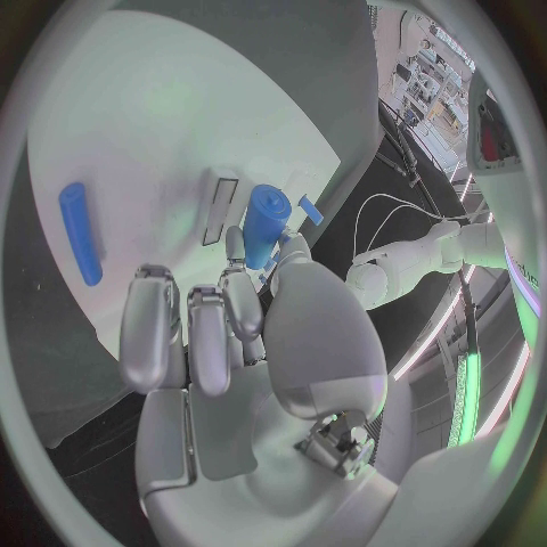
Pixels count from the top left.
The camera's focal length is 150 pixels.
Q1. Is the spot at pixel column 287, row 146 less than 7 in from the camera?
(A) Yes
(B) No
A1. A

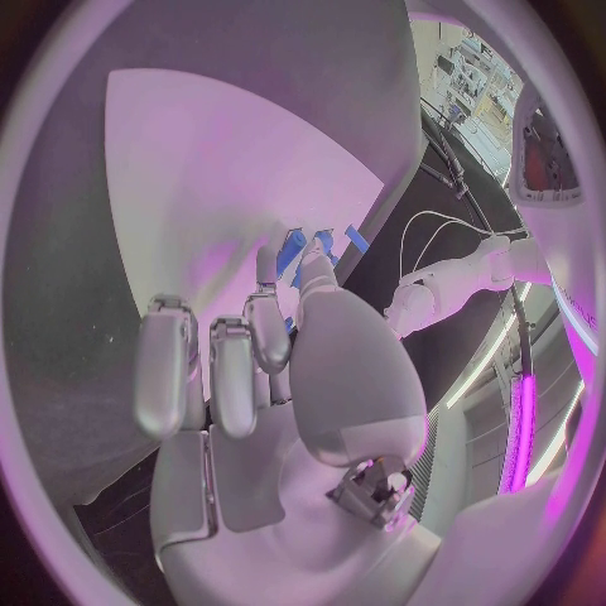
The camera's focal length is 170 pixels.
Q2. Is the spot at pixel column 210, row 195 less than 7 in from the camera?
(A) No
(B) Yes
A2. B

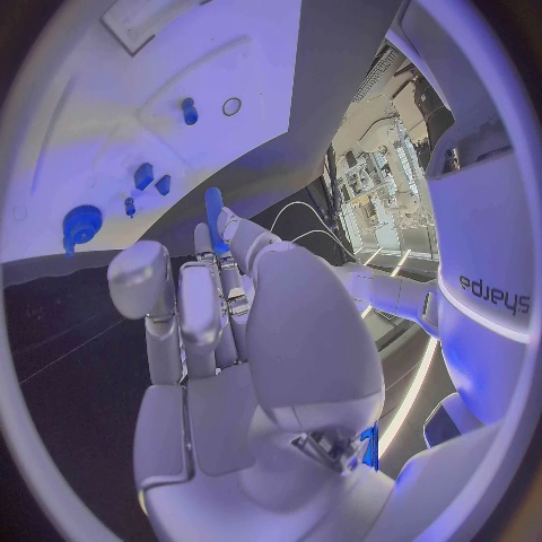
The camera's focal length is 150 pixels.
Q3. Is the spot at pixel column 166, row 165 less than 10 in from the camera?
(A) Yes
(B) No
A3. A

